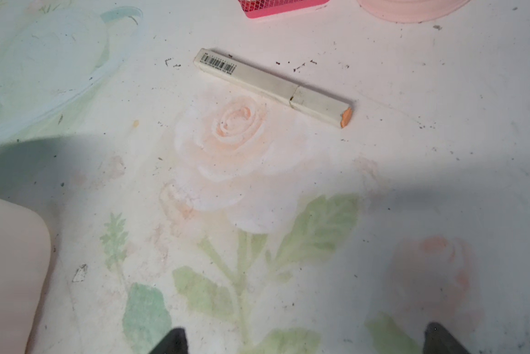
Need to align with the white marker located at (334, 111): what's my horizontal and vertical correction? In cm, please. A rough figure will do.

right by 2 cm, then up by 3 cm

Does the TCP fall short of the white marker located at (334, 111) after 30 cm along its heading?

no

